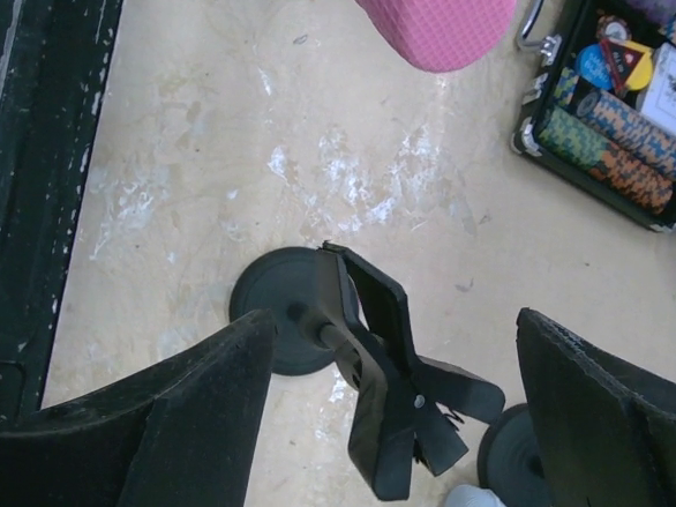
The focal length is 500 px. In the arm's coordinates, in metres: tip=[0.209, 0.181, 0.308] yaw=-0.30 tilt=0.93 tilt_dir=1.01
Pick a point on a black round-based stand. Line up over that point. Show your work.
Black round-based stand: at (276, 286)
Spot straight below the gripper: (383, 344)
Gap right in the picture ≈ -0.006 m
Gap up in the picture ≈ 0.021 m
Picture right, in the arm's axes = (cos(yaw), sin(yaw)) = (cos(-0.30), sin(-0.30)) = (0.955, -0.296)
Picture up, in the arm's axes = (-sin(yaw), cos(yaw)) = (0.296, 0.955)
Move = gap right · picture right + gap up · picture up = -0.006 · (0.955, -0.296) + 0.021 · (0.296, 0.955) = (0.000, 0.022) m
Goal = tip + move = (0.209, 0.181) + (0.000, 0.022) = (0.209, 0.203) m
Distance to move = √(0.000² + 0.022²) = 0.022 m
Already lined up (within 0.02 m)? 0.022 ≥ 0.02, so no
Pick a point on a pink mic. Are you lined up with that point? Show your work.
Pink mic: at (438, 14)
Spot straight below the gripper: (383, 344)
Gap right in the picture ≈ 0.004 m
Gap up in the picture ≈ 0.088 m
Picture right, in the arm's axes = (cos(yaw), sin(yaw)) = (cos(-0.30), sin(-0.30)) = (0.955, -0.296)
Picture up, in the arm's axes = (-sin(yaw), cos(yaw)) = (0.296, 0.955)
Move = gap right · picture right + gap up · picture up = 0.004 · (0.955, -0.296) + 0.088 · (0.296, 0.955) = (0.030, 0.083) m
Goal = tip + move = (0.209, 0.181) + (0.030, 0.083) = (0.239, 0.264) m
Distance to move = √(0.030² + 0.083²) = 0.088 m
Lined up (within 0.02 m)? 0.088 ≥ 0.02, so no
